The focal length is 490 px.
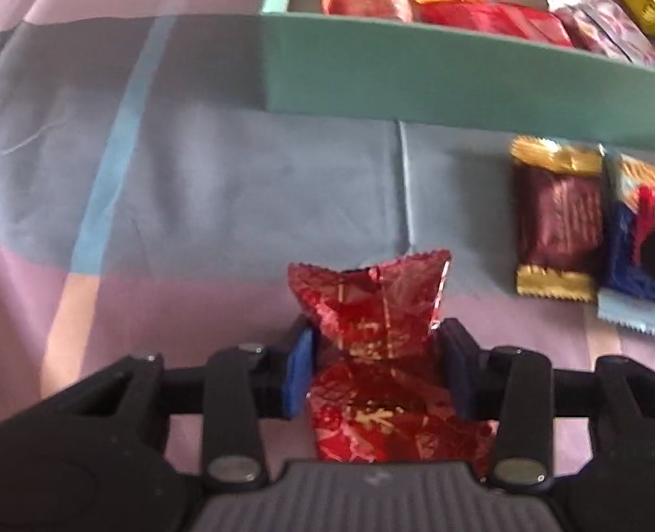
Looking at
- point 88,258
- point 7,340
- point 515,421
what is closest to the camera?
point 515,421

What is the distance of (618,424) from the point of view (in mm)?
65

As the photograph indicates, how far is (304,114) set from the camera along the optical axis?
0.21 metres

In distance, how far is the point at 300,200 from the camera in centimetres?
19.7

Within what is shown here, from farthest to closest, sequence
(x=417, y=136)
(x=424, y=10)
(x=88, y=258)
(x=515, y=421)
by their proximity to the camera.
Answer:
(x=424, y=10), (x=417, y=136), (x=88, y=258), (x=515, y=421)

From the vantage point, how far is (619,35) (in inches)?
9.26

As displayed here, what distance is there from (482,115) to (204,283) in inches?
5.56

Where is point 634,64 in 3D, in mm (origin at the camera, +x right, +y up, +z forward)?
(130, 84, 165)

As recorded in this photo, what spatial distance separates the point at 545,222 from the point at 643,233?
0.05 m

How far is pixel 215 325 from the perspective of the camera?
17.6 cm

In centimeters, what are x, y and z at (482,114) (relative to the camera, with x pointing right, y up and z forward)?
(7.0, 6.8, 20.6)

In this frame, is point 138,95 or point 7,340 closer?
point 7,340

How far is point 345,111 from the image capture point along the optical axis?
0.21m

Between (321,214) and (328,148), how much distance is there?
1.30 inches

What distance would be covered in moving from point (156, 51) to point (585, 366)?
254 mm

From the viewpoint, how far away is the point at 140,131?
209 millimetres

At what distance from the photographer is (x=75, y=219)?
0.19 m

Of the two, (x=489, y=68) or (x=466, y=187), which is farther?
(x=466, y=187)

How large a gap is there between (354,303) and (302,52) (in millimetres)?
102

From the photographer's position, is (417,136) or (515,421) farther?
(417,136)

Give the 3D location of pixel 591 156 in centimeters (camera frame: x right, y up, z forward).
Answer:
(12.5, 5.0, 20.4)

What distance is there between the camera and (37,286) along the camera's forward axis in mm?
174

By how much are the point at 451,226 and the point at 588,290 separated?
64 mm
